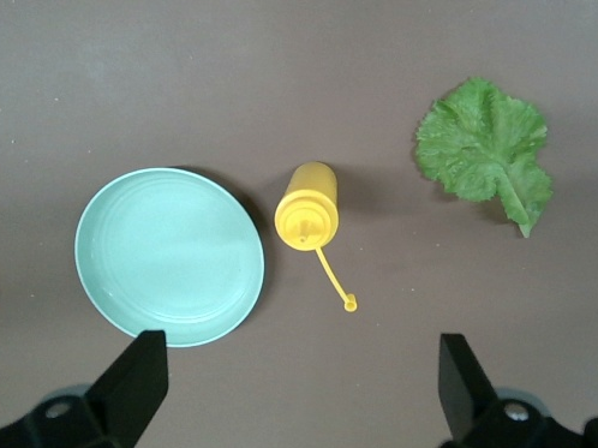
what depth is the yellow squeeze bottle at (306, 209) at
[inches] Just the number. 13.2
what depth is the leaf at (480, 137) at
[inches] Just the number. 18.0
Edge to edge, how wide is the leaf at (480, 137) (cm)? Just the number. 14.2
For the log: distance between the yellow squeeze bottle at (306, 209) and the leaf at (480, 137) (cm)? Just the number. 21.4
